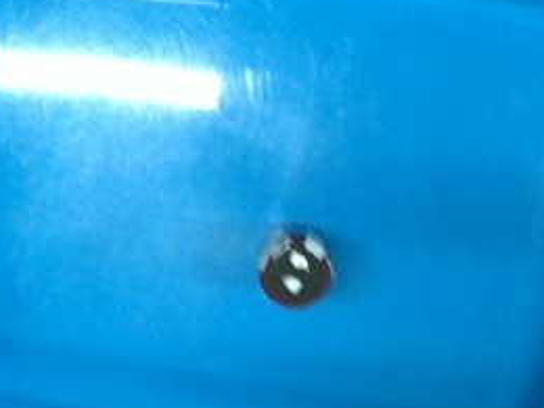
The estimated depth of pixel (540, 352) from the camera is 15 inches.
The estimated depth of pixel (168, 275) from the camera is 15 inches.
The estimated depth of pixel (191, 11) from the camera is 14 inches.
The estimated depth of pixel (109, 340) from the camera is 15 inches.
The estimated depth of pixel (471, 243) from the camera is 15 inches.
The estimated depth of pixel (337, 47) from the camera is 14 inches.
